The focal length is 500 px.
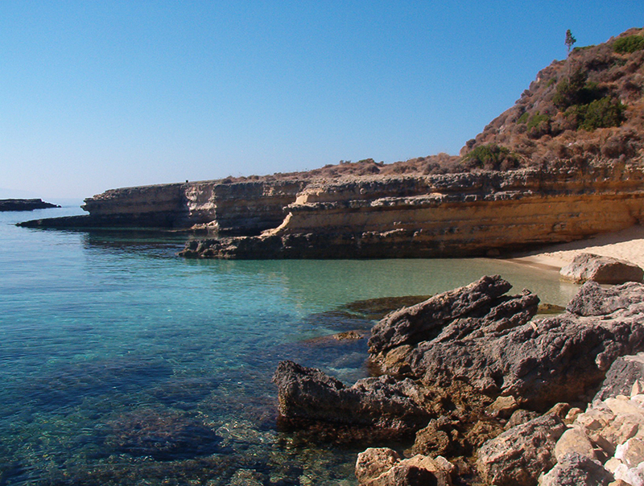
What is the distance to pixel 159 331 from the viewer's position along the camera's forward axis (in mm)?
11891

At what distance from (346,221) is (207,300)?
11.3m

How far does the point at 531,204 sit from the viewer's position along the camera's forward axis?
2345 cm

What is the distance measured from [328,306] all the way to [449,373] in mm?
6570

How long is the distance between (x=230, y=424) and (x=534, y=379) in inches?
174

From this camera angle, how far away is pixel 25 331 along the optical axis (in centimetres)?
1189

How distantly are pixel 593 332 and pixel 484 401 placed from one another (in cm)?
190

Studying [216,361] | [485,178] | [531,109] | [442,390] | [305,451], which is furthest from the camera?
[531,109]

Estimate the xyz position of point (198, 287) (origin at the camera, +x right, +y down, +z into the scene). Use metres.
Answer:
(-4.42, 1.60, 17.91)

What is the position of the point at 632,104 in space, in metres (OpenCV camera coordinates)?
(18.91, -8.46, 30.50)

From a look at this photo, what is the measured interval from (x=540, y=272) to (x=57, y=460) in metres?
18.1

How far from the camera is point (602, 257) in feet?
59.8

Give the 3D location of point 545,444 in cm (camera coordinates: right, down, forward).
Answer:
(242, 218, 542)

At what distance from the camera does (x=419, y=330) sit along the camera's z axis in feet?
32.4

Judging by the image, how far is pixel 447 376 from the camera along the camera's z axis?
8336 millimetres

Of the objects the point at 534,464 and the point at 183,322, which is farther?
the point at 183,322

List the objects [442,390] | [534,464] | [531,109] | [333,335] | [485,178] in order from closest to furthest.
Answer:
[534,464] → [442,390] → [333,335] → [485,178] → [531,109]

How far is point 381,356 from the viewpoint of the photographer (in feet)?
32.1

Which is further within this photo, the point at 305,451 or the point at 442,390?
the point at 442,390

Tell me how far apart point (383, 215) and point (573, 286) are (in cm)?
989

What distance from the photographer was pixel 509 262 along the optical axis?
22.2 m

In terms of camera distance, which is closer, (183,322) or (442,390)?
(442,390)

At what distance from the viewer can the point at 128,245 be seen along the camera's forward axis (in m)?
32.4
